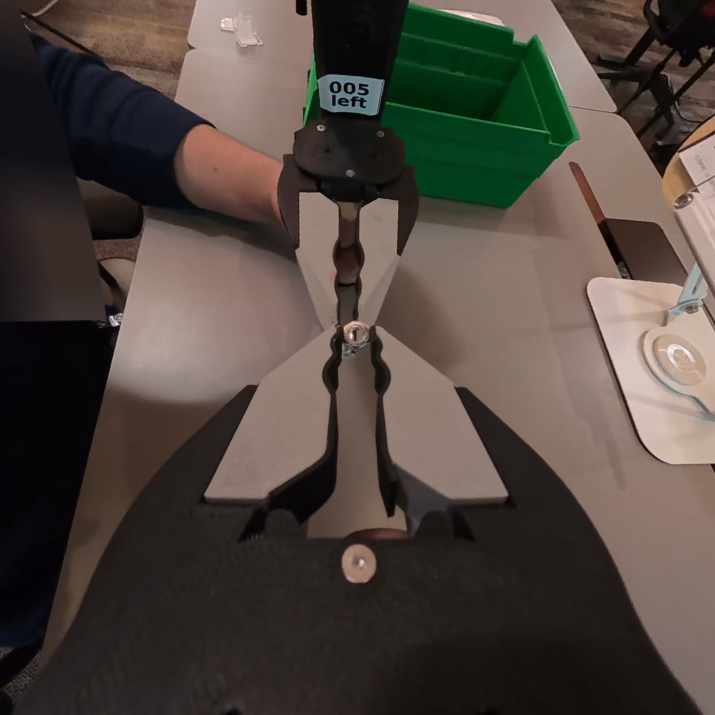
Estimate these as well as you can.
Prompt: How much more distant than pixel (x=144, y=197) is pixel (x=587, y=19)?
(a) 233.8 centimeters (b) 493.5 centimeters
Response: (a) 233.8 centimeters

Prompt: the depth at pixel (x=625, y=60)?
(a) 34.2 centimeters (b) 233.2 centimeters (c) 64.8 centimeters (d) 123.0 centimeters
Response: (b) 233.2 centimeters

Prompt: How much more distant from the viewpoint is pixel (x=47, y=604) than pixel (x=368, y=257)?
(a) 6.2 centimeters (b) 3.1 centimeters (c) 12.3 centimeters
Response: (c) 12.3 centimeters

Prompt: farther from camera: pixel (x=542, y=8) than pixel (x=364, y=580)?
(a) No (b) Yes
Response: (b) Yes

